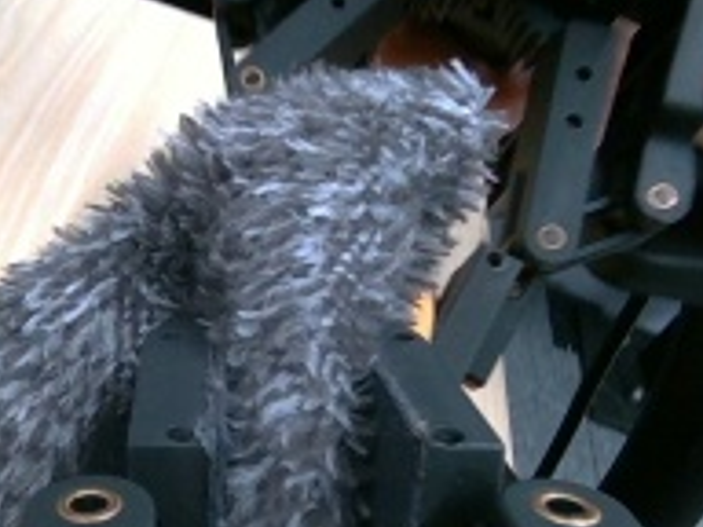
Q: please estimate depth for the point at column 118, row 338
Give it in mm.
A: About 93mm.
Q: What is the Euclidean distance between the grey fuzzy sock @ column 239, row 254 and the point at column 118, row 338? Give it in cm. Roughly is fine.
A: About 2cm.
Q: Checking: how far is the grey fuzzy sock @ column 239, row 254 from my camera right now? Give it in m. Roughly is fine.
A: About 0.09m.
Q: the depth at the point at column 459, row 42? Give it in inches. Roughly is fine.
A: About 8in.
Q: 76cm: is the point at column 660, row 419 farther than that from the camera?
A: No.
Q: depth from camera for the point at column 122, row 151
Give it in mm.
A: About 350mm.
